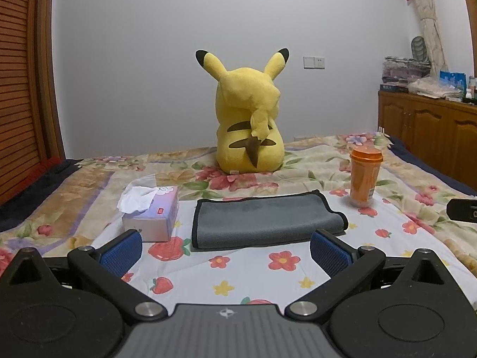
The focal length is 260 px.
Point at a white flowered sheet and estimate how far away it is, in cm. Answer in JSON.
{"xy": [250, 269], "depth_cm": 40.0}
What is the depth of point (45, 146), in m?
0.829
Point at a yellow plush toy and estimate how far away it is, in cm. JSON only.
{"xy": [250, 125], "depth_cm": 81.1}
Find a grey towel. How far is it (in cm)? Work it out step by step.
Pixel: (266, 218)
Endpoints: (192, 226), (344, 214)
Size in the image = sqrt((344 - 192)**2 + (226 - 214)**2) = 152 px
Actual size ~ 30.3 cm
Depth = focal length * actual size / size in the image = 260 * 30.3 / 152 = 51.8 cm
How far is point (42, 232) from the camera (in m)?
0.490
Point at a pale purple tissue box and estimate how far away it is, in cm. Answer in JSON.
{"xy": [152, 214], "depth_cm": 47.3}
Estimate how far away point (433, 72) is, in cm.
138.1
